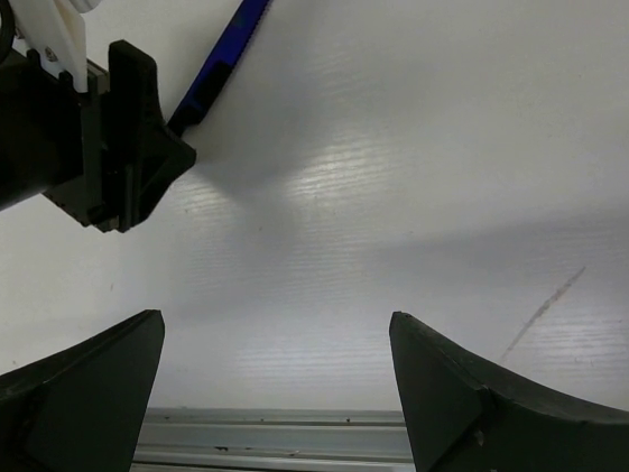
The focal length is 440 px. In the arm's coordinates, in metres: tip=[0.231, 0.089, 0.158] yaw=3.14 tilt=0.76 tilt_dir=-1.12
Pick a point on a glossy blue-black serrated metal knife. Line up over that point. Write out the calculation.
Glossy blue-black serrated metal knife: pixel (228, 51)
Going straight down, the gripper lands at: (370, 253)
Error right in the image ≈ -0.093 m
Error up in the image ≈ 0.127 m
Image right, in the arm's axes = (cos(yaw), sin(yaw)) = (cos(3.14), sin(3.14)) = (-1.000, 0.002)
Image up, in the arm's axes = (-sin(yaw), cos(yaw)) = (-0.002, -1.000)
Move = error right × image right + error up × image up = -0.093 × (-1.000, 0.002) + 0.127 × (-0.002, -1.000) = (0.093, -0.127) m
Target = tip + move = (0.231, 0.089) + (0.093, -0.127) = (0.324, -0.038) m
Distance to move = √(0.093² + (-0.127)²) = 0.157 m
Lined up before the move (within 0.02 m)? 0.157 ≥ 0.02, so no
